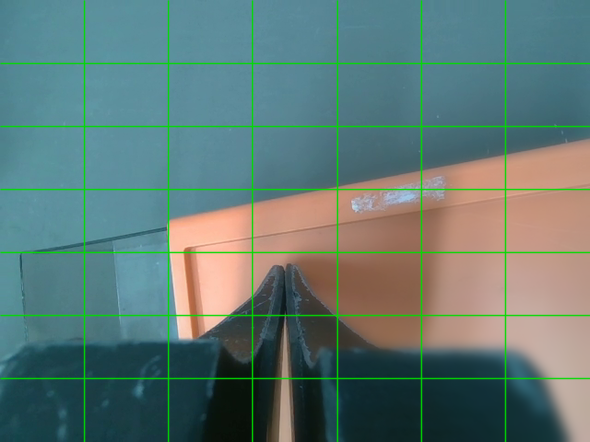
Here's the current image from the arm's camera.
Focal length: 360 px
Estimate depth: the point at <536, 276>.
12.1 cm

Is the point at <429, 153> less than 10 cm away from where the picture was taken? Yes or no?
No

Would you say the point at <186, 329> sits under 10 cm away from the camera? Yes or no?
No

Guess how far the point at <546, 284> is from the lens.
12.0 cm

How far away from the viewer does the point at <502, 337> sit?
12.5 cm

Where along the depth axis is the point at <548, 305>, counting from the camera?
12.0 cm

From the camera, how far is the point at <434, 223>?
13.2 cm

